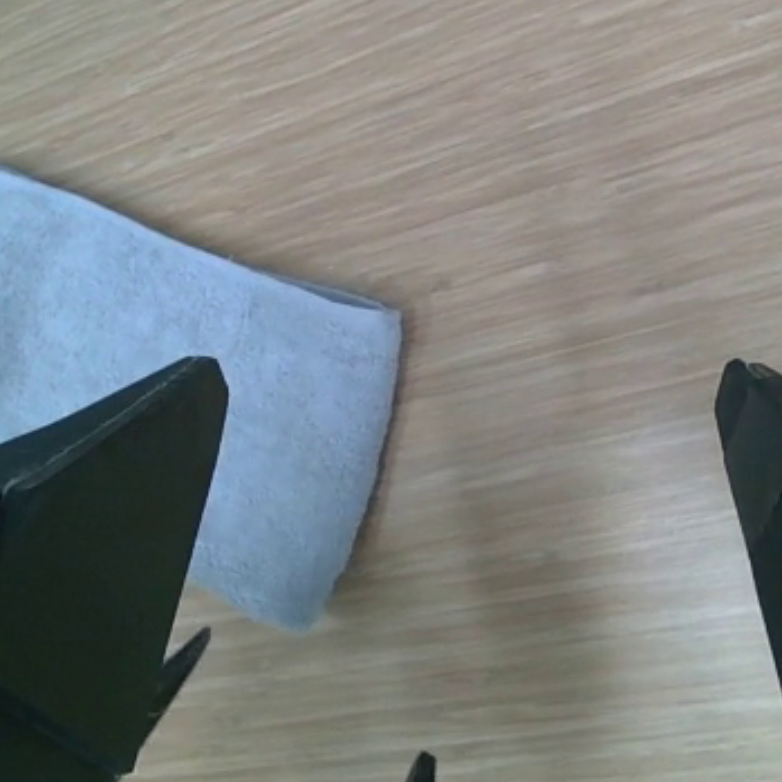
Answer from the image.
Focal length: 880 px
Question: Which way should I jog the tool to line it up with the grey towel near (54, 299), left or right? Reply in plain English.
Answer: Left for the grey towel.

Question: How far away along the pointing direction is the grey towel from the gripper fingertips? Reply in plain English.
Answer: The grey towel is 16 centimetres ahead.

